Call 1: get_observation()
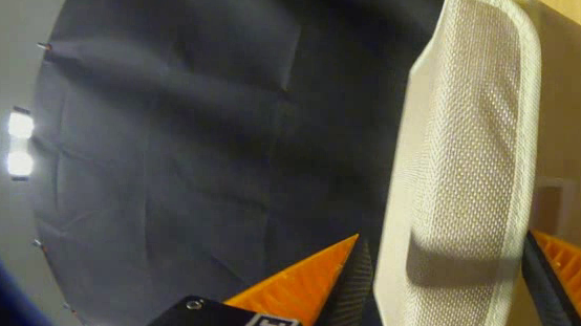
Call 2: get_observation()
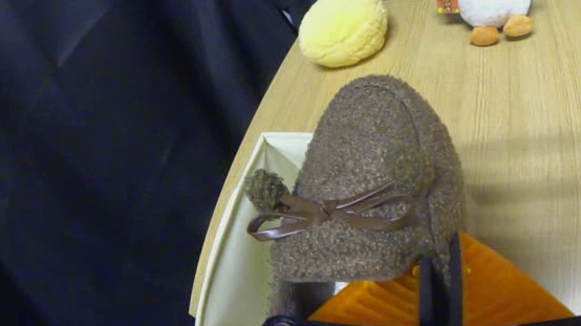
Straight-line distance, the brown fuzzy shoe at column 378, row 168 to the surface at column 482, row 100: 345 mm.
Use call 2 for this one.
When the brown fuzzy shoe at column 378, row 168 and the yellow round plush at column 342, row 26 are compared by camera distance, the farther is the yellow round plush.
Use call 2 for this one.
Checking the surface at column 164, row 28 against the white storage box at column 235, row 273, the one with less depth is the white storage box at column 235, row 273.
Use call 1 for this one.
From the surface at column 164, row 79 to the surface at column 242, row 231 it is 557 mm.
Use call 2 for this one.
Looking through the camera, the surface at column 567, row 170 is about 293 mm away.
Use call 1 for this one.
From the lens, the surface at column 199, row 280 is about 1008 mm away.
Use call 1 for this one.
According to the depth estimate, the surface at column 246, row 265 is 1015 mm from the camera.
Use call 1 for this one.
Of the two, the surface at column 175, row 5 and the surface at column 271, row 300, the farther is the surface at column 175, row 5.
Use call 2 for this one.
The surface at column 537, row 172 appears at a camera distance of 316 mm.
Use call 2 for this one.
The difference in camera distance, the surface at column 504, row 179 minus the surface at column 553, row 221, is 54 mm.
